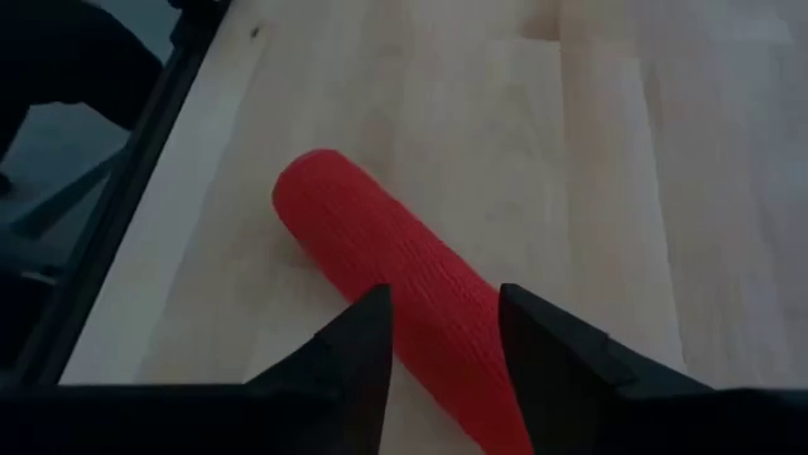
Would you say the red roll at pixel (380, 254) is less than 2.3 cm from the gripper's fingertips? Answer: no
